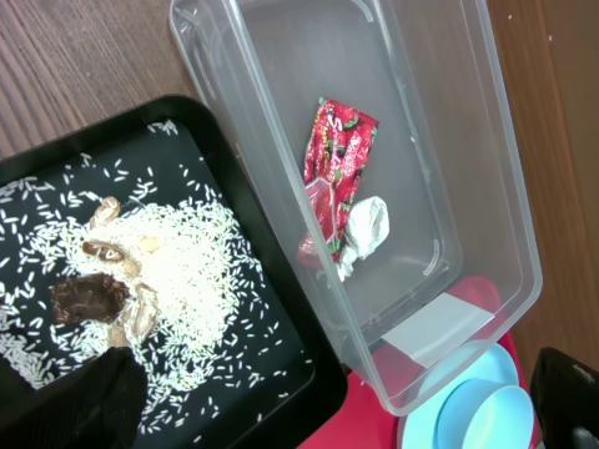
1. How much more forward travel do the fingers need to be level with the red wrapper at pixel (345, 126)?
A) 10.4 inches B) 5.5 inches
A)
